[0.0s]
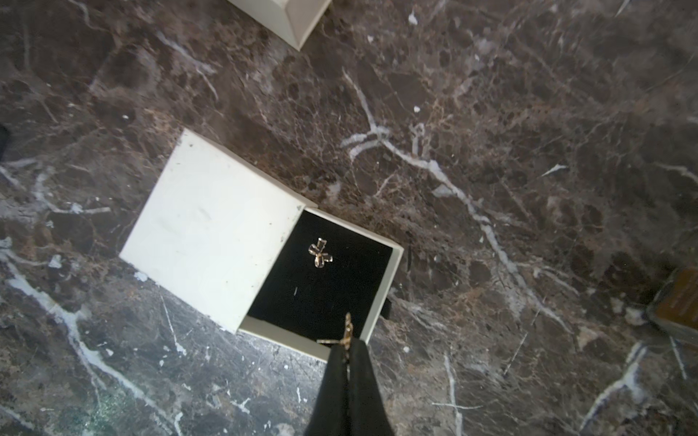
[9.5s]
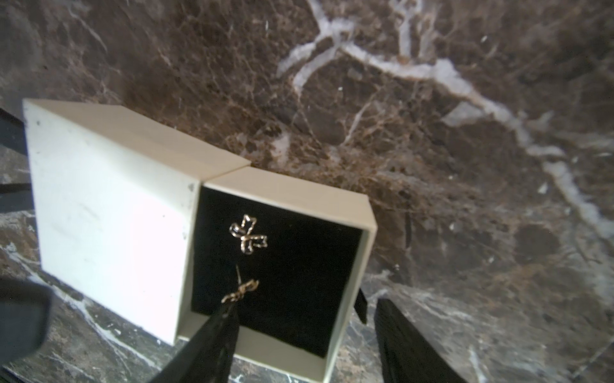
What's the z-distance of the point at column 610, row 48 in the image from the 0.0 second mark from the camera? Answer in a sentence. The estimated depth of the point at column 610, row 48 in the image from the 0.0 second mark from the camera is 16.6 centimetres.
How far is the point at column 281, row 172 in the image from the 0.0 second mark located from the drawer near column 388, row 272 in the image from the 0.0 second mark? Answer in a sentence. The 3D distance between the point at column 281, row 172 in the image from the 0.0 second mark and the drawer near column 388, row 272 in the image from the 0.0 second mark comes to 9.6 centimetres.
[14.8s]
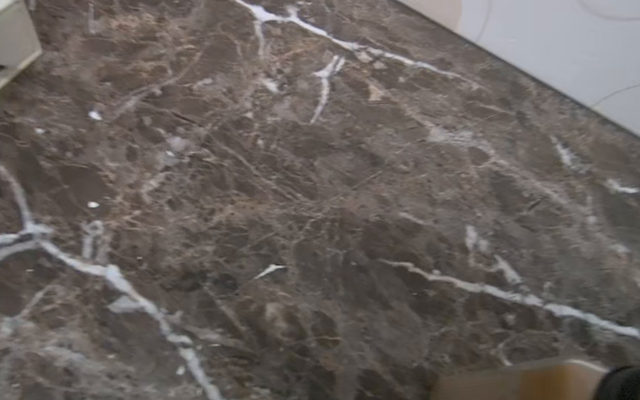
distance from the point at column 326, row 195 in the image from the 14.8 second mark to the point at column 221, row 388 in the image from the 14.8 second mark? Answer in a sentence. The point at column 221, row 388 in the image from the 14.8 second mark lies at a distance from the point at column 326, row 195 in the image from the 14.8 second mark of about 12.3 centimetres.
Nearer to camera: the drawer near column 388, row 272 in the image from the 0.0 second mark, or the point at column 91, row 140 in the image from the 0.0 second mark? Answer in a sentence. Of the point at column 91, row 140 in the image from the 0.0 second mark and the drawer near column 388, row 272 in the image from the 0.0 second mark, the one nearer the lens is the drawer near column 388, row 272 in the image from the 0.0 second mark.
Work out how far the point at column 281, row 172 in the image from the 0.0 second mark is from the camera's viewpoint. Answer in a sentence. The range from the camera to the point at column 281, row 172 in the image from the 0.0 second mark is 17.1 centimetres.
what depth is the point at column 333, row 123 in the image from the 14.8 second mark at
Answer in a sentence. From the lens, the point at column 333, row 123 in the image from the 14.8 second mark is about 27.6 centimetres away.
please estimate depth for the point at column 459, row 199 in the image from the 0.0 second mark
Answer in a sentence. The camera sees the point at column 459, row 199 in the image from the 0.0 second mark at a depth of 17.0 centimetres.
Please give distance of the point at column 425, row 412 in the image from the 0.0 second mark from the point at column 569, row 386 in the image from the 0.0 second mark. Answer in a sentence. Between the point at column 425, row 412 in the image from the 0.0 second mark and the point at column 569, row 386 in the image from the 0.0 second mark, the distance is 10.3 centimetres.
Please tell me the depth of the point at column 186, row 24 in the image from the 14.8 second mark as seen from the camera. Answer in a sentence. Looking through the camera, the point at column 186, row 24 in the image from the 14.8 second mark is about 27.5 centimetres away.
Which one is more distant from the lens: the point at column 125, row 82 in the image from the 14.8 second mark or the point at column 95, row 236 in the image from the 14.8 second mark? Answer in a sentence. Between the point at column 95, row 236 in the image from the 14.8 second mark and the point at column 125, row 82 in the image from the 14.8 second mark, the one that lies farther from the camera is the point at column 125, row 82 in the image from the 14.8 second mark.
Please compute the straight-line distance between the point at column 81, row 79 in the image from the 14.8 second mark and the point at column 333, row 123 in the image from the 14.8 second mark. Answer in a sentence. As the crow flies, the point at column 81, row 79 in the image from the 14.8 second mark to the point at column 333, row 123 in the image from the 14.8 second mark is 16.7 centimetres.
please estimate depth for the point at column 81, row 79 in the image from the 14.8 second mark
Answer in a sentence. The range from the camera to the point at column 81, row 79 in the image from the 14.8 second mark is 22.5 centimetres.
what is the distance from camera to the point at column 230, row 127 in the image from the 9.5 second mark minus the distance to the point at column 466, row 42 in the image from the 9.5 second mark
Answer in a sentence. The depth of the point at column 230, row 127 in the image from the 9.5 second mark exceeds that of the point at column 466, row 42 in the image from the 9.5 second mark by 2.7 centimetres.
